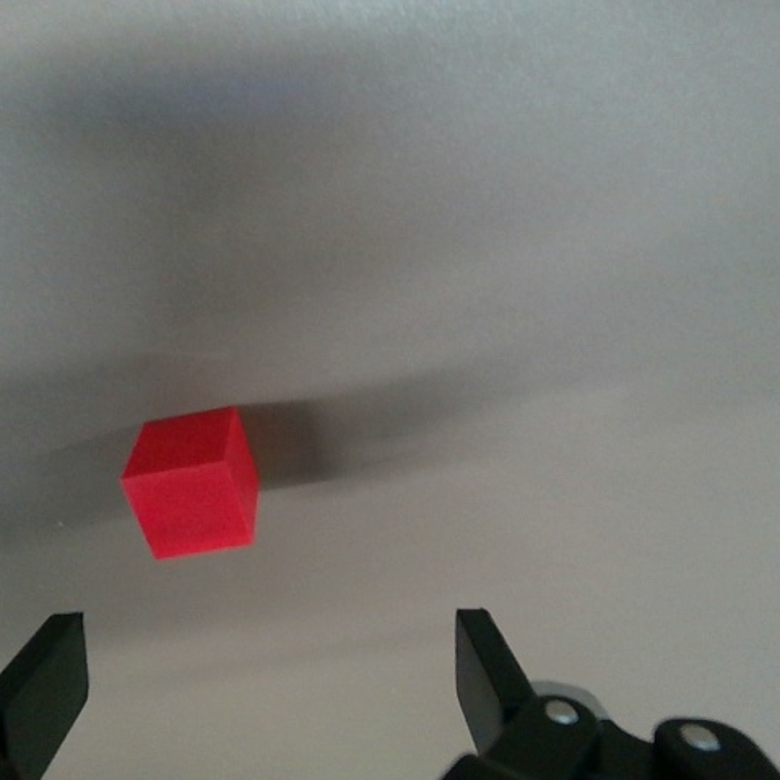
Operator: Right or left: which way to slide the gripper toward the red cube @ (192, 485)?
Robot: left
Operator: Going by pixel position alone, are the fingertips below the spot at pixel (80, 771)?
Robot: no
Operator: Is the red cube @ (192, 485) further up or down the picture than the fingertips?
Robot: up
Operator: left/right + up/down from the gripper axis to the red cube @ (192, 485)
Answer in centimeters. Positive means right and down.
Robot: (-2.6, -2.7)
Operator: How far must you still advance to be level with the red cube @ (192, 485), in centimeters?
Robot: 3.5
